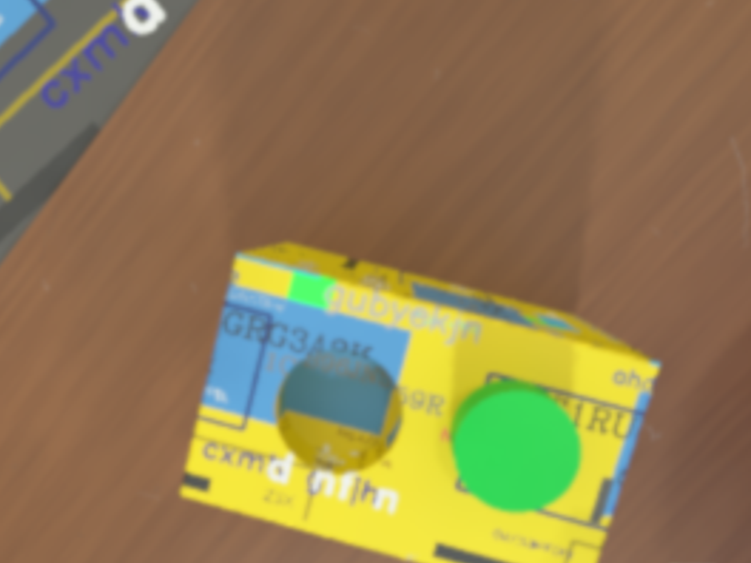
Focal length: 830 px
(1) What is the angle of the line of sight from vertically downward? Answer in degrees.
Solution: 5 deg
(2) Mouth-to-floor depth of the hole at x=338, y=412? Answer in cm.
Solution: 1.2 cm
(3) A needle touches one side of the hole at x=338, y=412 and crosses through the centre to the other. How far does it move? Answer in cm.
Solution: 2.3 cm
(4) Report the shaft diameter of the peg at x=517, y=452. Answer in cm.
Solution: 2.1 cm
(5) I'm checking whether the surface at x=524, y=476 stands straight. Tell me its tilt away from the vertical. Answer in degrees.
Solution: 90 deg
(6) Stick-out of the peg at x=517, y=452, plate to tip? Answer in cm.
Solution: 1.0 cm
